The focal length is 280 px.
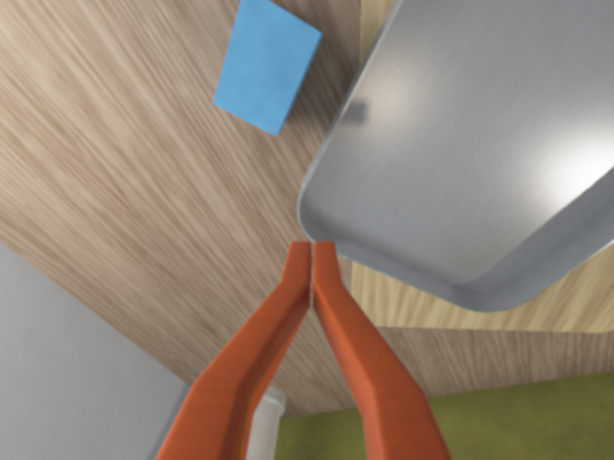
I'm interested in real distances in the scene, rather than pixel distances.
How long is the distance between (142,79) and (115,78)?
22 millimetres

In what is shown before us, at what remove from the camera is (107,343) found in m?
0.402

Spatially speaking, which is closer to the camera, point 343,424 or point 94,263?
point 94,263

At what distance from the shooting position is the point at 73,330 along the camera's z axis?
0.370m

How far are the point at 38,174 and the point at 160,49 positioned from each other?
189mm

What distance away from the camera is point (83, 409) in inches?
13.84

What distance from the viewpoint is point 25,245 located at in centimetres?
33.5

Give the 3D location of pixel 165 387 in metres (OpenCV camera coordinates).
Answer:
(-0.229, 0.255, 0.456)

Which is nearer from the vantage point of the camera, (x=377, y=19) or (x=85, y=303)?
(x=377, y=19)

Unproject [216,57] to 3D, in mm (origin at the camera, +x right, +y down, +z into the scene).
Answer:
(-67, -127, 208)

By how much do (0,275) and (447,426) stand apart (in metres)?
0.713

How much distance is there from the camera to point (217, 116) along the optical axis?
0.760ft

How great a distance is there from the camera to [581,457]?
416 mm

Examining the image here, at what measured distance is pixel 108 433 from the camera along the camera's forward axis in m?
0.367

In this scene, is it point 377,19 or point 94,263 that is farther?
point 94,263

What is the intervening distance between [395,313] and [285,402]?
0.930 feet

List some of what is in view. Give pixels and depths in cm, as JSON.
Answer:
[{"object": "tray", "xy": [476, 147], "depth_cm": 22.5}, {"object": "block", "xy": [265, 63], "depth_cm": 16.9}]

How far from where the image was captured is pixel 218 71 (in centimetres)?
21.3
